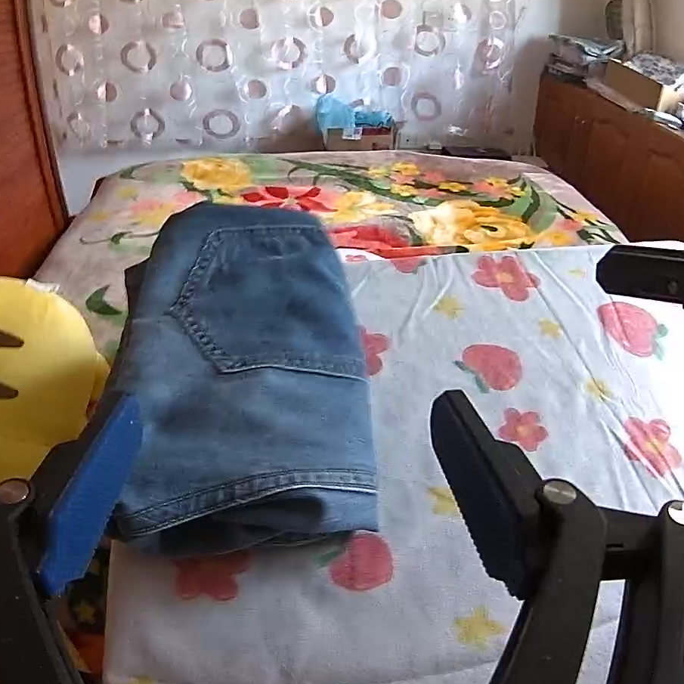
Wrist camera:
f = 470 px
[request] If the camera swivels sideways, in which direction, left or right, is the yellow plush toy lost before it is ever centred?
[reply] right
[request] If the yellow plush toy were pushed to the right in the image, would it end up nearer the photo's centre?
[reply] yes
